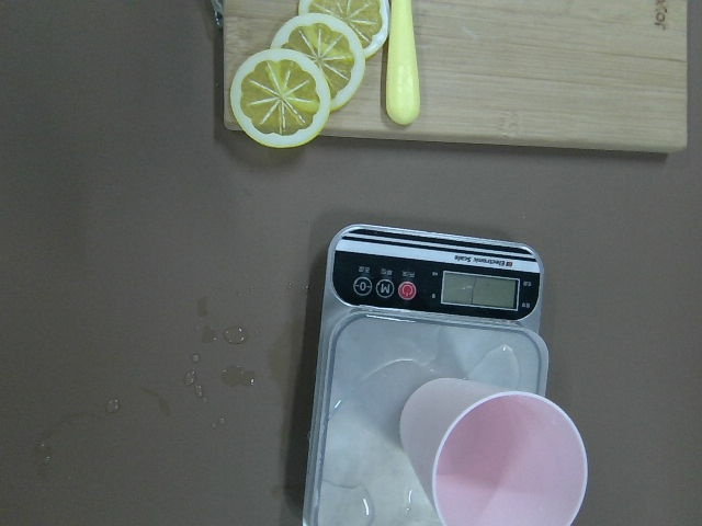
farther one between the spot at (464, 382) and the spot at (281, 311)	the spot at (281, 311)
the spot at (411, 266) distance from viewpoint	325 mm
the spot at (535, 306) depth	344 mm
